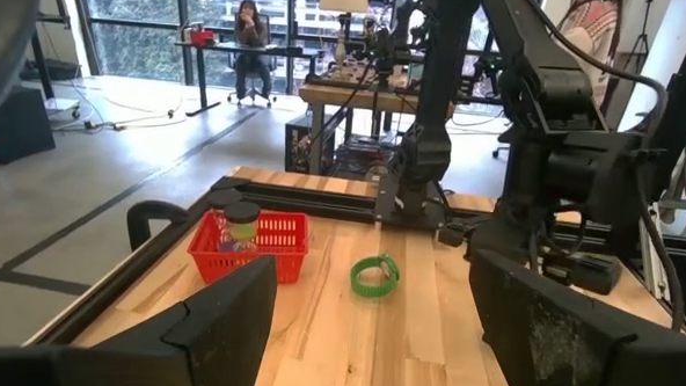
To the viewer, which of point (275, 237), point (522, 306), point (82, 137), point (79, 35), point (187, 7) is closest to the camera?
point (522, 306)

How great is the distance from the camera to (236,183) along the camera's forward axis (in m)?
0.763

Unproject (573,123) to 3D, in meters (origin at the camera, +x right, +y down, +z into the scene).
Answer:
(0.221, -0.067, 0.358)

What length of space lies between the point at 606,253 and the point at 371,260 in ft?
1.393

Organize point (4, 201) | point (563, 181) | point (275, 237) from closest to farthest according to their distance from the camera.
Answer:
1. point (563, 181)
2. point (275, 237)
3. point (4, 201)

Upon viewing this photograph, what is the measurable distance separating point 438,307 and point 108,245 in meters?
2.102

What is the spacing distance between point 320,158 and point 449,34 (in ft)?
5.482

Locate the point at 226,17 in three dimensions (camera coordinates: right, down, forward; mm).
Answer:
(-1334, -2005, 4330)

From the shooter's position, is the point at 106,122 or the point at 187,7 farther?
the point at 187,7

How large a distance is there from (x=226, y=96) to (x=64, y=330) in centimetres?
490.8

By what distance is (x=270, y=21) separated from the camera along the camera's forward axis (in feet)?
13.687

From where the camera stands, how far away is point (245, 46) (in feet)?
13.109

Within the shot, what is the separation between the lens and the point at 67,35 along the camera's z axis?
453.1cm

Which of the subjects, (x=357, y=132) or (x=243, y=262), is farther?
(x=357, y=132)

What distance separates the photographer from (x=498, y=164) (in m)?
3.466

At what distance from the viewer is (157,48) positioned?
474.4cm

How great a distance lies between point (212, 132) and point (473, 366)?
3940 millimetres

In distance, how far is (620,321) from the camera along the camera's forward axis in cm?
6.4

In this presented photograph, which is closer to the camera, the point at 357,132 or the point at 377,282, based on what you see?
the point at 377,282

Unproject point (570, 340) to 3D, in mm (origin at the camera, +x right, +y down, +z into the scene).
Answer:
(41, 26, 66)

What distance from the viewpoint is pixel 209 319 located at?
0.215 ft

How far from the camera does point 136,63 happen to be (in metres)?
4.859

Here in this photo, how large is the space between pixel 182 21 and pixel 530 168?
4.996 meters
